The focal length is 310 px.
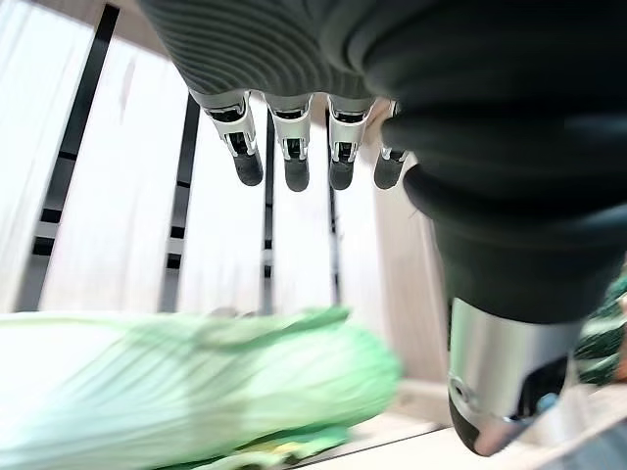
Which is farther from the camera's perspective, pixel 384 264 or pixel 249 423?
pixel 384 264

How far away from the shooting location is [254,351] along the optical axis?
166mm

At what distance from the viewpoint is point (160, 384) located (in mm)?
135

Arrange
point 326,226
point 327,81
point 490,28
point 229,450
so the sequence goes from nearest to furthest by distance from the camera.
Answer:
1. point 490,28
2. point 327,81
3. point 229,450
4. point 326,226

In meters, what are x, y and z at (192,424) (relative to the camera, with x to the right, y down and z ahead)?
(-0.055, 0.075, 0.135)

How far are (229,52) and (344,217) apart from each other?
28.1 cm

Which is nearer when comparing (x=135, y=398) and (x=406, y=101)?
(x=406, y=101)

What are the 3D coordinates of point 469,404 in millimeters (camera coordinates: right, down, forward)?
(37, 37, 75)

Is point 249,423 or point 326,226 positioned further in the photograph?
point 326,226

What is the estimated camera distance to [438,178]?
6.3 centimetres

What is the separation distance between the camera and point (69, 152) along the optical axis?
220 millimetres

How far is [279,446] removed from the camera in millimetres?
159

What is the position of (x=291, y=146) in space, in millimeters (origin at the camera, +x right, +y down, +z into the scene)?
(-14, -51, 148)

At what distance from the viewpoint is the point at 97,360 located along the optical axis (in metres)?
0.131

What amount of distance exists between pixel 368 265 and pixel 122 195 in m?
0.239

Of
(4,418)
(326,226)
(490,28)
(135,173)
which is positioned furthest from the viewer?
(326,226)

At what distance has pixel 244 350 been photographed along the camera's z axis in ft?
0.538

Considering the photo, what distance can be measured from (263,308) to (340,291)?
0.285 ft

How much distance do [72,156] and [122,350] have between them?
0.543ft

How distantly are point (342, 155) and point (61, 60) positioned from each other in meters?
0.243

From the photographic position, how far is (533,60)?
0.142 feet

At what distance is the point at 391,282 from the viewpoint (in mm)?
352
